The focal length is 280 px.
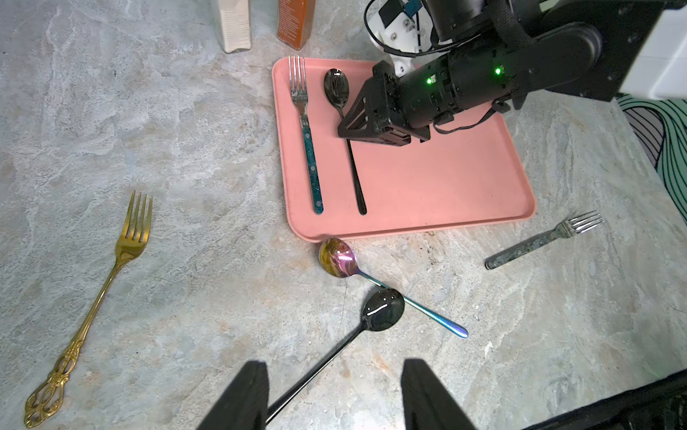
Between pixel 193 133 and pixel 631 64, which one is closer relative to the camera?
pixel 631 64

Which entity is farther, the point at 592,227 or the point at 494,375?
the point at 592,227

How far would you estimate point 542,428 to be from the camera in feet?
1.106

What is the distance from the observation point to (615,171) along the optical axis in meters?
0.522

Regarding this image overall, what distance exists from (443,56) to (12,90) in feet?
1.589

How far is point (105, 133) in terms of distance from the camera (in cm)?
31.7

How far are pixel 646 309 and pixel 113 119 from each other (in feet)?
2.533

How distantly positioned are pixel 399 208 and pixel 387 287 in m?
0.102

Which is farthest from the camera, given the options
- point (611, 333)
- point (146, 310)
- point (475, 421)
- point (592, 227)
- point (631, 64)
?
point (592, 227)

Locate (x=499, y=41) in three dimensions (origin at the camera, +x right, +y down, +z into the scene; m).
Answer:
(0.136, -0.142, 0.247)

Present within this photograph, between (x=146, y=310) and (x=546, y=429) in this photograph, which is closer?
(x=146, y=310)

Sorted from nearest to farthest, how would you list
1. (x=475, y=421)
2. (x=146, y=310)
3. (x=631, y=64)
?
(x=631, y=64) < (x=146, y=310) < (x=475, y=421)

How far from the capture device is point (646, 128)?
0.599m

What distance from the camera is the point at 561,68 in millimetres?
221

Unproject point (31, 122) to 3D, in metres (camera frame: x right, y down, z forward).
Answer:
(-0.352, -0.098, 0.301)

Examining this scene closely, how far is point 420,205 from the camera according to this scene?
0.390m

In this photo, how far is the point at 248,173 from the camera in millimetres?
345

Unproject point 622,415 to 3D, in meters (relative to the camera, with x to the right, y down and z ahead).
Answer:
(0.349, 0.235, 0.361)

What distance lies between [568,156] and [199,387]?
0.639 m

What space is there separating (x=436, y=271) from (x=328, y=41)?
0.373m

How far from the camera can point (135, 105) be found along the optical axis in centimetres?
33.7

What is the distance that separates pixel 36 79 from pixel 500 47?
507 millimetres

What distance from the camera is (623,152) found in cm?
54.7
